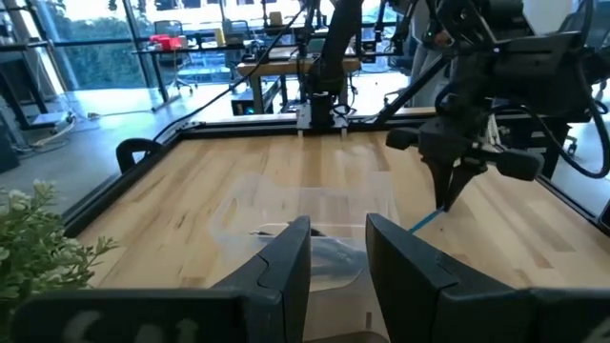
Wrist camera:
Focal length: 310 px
range to the spot at (299,256): 0.07 metres
distance from camera to the spot at (185,48): 3.82 metres
the spot at (69,128) camera depth: 3.34 metres
the spot at (65,106) depth: 3.80 metres
depth to the spot at (182,95): 4.20 metres
the spot at (52,161) depth estimate: 2.69 metres
